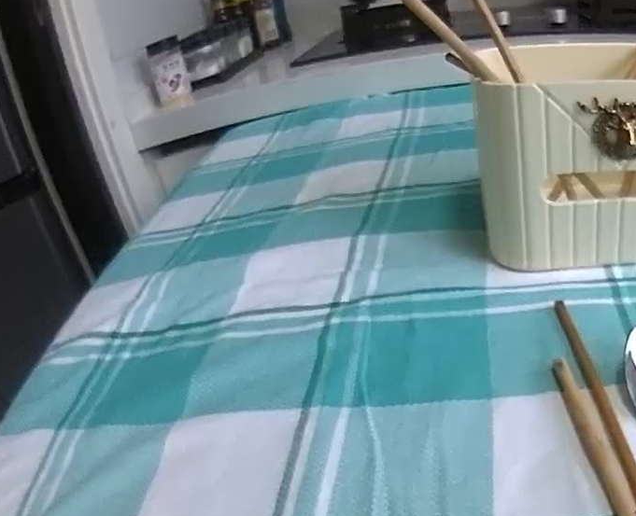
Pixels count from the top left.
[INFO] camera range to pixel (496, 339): 30.0 centimeters.
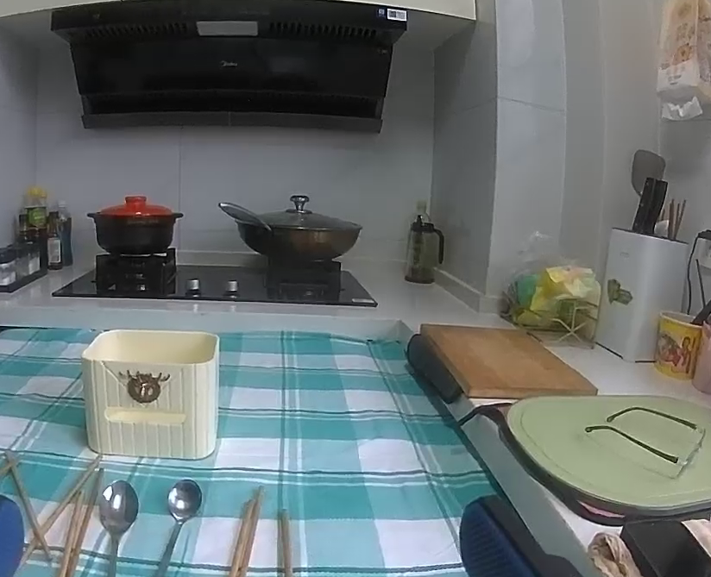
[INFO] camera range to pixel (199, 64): 131.1 centimeters.
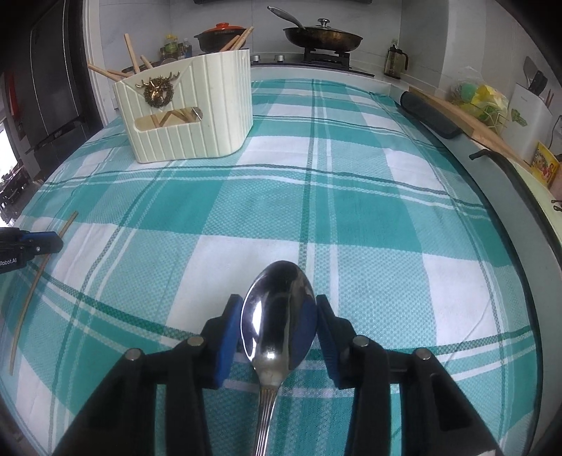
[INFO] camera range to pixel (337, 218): 17.0 centimeters.
